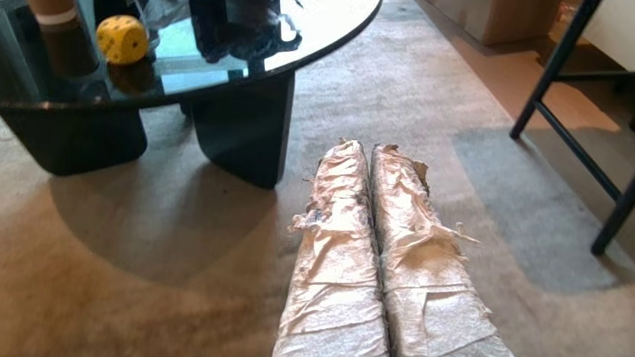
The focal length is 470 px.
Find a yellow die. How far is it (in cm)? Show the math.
Pixel: (121, 31)
Edge pixels: (122, 15), (122, 64)
Apparent size = 64 - 15 = 49 px
Physical size ≈ 6.6 cm
Depth = focal length · physical size / apparent size = 470 · 6.6 / 49 = 63.3 cm
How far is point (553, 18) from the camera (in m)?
1.68
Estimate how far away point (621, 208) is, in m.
0.91
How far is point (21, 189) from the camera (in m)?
1.08
